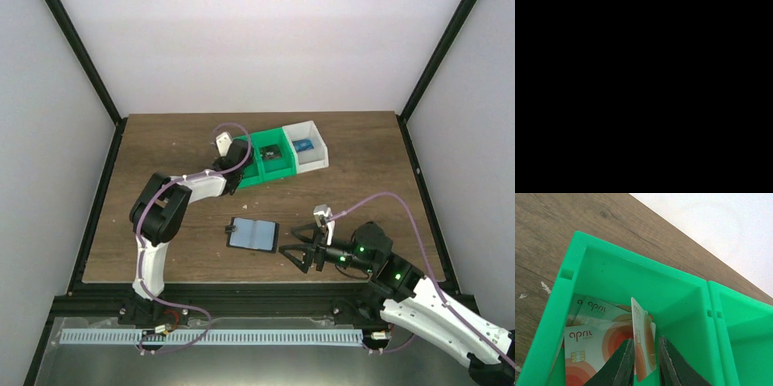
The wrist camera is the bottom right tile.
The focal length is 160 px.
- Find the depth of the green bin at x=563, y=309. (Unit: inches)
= 3
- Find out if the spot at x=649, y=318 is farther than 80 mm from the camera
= Yes.
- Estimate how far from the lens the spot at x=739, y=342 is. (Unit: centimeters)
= 22
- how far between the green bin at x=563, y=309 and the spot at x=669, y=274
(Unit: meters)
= 0.08
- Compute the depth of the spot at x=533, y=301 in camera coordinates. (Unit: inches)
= 6
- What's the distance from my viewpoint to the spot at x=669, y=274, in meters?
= 0.13
